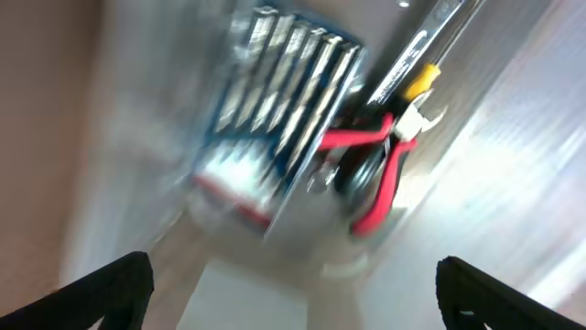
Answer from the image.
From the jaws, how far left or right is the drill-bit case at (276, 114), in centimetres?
1.3cm left

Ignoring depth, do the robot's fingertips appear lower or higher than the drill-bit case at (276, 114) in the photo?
lower

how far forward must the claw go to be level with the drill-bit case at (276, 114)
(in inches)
roughly 4.9in

